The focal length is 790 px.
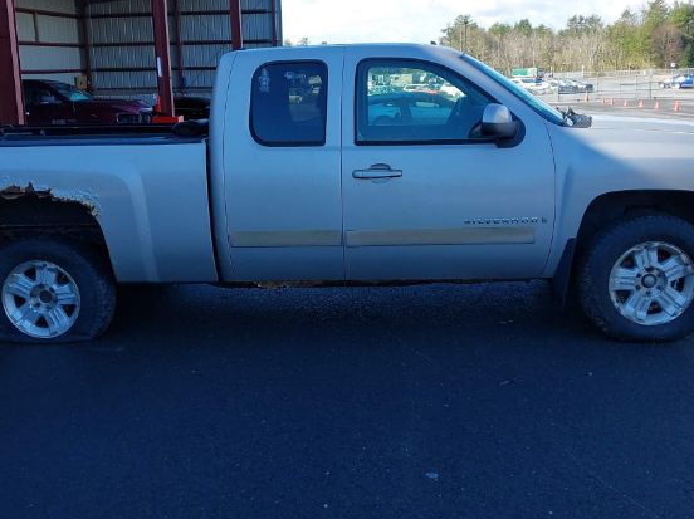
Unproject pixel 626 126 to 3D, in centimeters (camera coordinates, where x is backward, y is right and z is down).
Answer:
(-531, 188, -90)

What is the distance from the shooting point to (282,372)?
16.0ft

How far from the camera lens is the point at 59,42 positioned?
102ft

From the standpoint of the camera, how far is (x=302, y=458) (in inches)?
148

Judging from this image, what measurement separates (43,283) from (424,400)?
9.23 ft

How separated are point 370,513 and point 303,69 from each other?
299 cm

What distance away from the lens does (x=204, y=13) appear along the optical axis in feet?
103

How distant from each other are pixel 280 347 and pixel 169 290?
6.31 feet

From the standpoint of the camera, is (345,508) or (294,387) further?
(294,387)

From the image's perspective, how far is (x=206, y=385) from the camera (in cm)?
470

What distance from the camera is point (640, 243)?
16.8ft

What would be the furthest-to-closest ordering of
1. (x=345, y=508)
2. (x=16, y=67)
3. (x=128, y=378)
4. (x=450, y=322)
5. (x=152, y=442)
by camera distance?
(x=16, y=67) → (x=450, y=322) → (x=128, y=378) → (x=152, y=442) → (x=345, y=508)

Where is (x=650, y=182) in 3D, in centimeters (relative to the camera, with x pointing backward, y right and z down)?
(-499, 191, -48)

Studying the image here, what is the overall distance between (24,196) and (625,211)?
4.04m

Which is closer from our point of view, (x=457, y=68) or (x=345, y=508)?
(x=345, y=508)

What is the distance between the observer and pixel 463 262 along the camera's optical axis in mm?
5174

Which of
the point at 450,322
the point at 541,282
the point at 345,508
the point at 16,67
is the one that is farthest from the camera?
the point at 16,67

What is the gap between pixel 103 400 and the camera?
449 cm

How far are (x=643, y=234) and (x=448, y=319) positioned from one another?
1506 millimetres

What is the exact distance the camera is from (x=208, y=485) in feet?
11.6

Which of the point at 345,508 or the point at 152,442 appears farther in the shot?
the point at 152,442

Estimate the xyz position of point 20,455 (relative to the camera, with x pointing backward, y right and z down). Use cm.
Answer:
(-384, -159, 95)

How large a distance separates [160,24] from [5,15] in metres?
6.69
